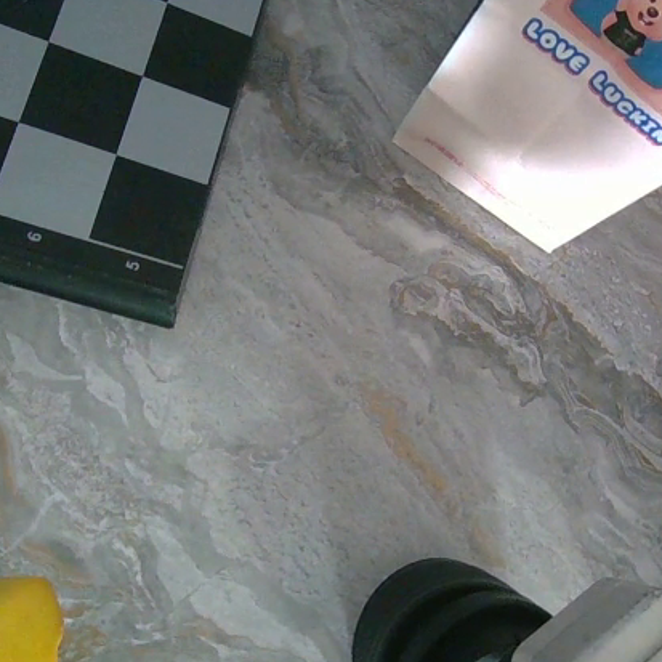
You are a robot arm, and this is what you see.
| TCP correction for the lid at pixel 428,649 | right by 0.024m; down by 0.136m |
| the lid at pixel 428,649 forward separation from the jaw tips along the gripper's axis | 0.112m |
